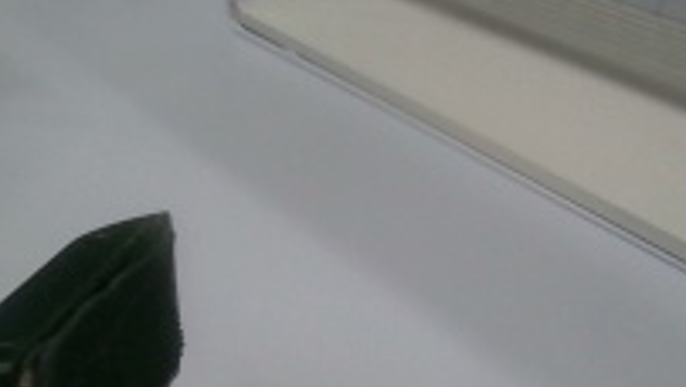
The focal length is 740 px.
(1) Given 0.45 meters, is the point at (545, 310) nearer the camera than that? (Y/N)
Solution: Y
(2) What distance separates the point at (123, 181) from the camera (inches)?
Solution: 13.4 inches
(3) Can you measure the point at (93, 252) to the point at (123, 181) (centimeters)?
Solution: 26.9 centimeters
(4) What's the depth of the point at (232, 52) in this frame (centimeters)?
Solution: 42.8 centimeters
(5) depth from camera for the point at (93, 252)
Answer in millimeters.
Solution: 82 millimeters
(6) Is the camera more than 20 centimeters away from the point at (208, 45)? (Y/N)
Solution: Y
